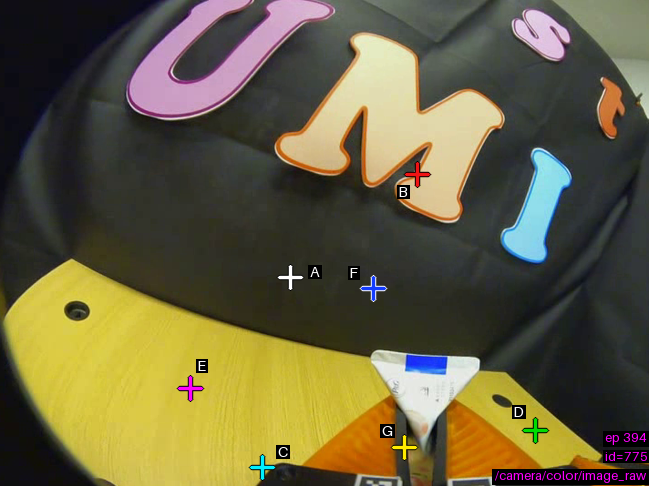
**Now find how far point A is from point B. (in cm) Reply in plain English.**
The actual distance between point B and point A is close to 28.0 centimeters.

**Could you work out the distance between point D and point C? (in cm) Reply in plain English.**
The direct distance between point D and point C works out to 50.4 centimeters.

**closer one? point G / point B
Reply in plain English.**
Measured from the camera, the closer of point G and point B is point G.

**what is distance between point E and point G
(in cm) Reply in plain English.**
A straight line from point E to point G would be 33.6 centimeters long.

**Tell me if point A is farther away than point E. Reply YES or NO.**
YES

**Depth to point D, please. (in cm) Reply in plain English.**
The camera is separated from point D by 33.4 centimeters.

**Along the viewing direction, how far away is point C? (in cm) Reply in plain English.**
In this image, the depth of point C is roughly 22.1 centimeters.

